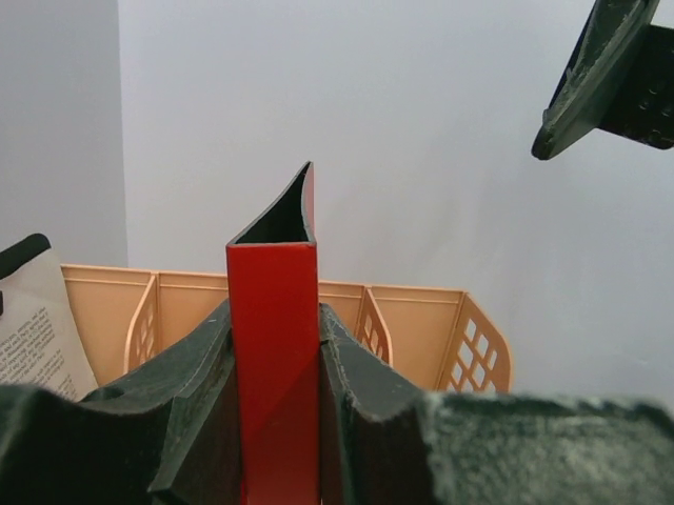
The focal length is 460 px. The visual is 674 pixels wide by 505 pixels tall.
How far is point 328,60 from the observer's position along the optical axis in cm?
53.5

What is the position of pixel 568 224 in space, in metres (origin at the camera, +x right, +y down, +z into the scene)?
(0.285, -0.034, 0.590)

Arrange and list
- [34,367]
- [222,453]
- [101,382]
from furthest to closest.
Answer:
[101,382], [34,367], [222,453]

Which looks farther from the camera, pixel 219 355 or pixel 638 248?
pixel 638 248

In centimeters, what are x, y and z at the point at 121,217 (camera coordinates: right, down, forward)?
(-29.9, -4.9, 60.8)

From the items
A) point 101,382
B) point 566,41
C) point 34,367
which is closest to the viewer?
point 34,367

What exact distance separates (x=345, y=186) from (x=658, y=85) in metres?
0.39

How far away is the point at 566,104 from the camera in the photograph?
0.20 m

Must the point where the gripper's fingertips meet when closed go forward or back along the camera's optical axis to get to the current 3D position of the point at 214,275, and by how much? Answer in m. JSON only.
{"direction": "forward", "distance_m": 0.186}

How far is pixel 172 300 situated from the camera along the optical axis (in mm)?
336

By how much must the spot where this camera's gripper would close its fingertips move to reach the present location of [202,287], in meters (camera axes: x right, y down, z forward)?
(-0.083, 0.008, 0.188)

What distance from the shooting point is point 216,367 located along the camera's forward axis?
9.0cm

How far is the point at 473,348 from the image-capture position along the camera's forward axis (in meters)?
0.36

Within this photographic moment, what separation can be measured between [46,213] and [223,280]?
9.96 inches

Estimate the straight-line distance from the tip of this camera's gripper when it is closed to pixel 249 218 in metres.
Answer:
0.48

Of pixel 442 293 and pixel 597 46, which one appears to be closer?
pixel 597 46

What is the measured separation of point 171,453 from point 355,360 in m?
0.04

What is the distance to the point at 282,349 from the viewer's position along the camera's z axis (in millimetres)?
104

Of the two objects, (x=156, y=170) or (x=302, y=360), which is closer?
(x=302, y=360)

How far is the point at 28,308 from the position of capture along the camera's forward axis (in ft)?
0.89

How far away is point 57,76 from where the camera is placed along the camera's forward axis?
0.43 metres

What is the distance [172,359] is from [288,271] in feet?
0.10

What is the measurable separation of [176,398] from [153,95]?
57.5 cm

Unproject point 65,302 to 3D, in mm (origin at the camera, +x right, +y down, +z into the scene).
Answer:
(-195, 36, 310)

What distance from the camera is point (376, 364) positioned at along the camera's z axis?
0.303 feet

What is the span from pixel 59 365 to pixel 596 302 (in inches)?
24.61

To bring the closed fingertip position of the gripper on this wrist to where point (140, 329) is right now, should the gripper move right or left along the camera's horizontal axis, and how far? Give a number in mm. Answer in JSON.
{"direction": "left", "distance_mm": 112}
